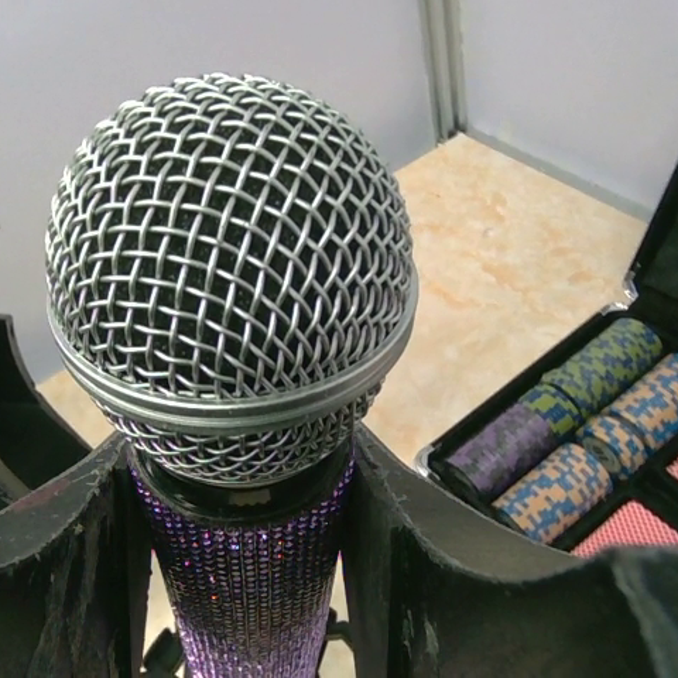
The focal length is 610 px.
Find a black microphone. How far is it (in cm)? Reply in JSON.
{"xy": [230, 271], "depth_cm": 7.1}
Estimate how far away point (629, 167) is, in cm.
57.6
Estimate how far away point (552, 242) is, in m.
0.571
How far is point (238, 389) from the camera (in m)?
0.074
